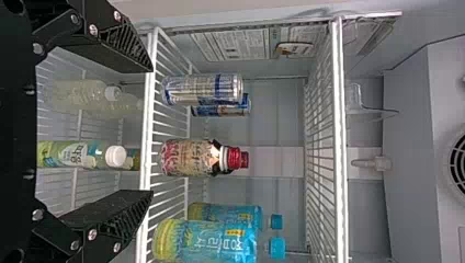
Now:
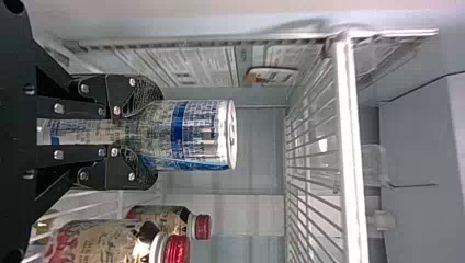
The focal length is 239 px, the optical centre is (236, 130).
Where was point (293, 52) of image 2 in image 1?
[308, 30]
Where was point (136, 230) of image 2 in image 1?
[210, 141]
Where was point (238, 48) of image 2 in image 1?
[271, 29]
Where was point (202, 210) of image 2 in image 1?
hidden
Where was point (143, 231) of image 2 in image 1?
[213, 142]
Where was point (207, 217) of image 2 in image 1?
[247, 152]
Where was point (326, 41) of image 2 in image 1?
[328, 22]
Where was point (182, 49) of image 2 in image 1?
[234, 31]
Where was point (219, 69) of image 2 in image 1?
[257, 45]
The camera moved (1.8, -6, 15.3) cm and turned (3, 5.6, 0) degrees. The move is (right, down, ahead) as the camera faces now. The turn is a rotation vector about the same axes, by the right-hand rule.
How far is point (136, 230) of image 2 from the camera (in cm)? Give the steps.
Match in image 1: (210, 141)
Lens distortion: small
Corrected for the turn = (210, 141) rotated by (-3, -5.6, 0) degrees = (186, 154)
Shift in y = 154 - 230 = -76 px
Pixels from centre = 154 - 130 = 24 px
Depth = (focal length * move down - pixels from centre * move ahead) / shift = (239 * (-6) - 24 * 15.3) / (-76) = (-1434 - 367.2) / (-76) = -1801.2 / (-76) = 23.7 cm
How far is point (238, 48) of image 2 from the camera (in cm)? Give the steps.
Match in image 1: (271, 29)
Lens distortion: small
Corrected for the turn = (271, 29) rotated by (-3, -5.6, 0) degrees = (247, 44)
Shift in x = 247 - 238 = 9 px, too small to triangulate
Depth by eye: about 26.5 cm
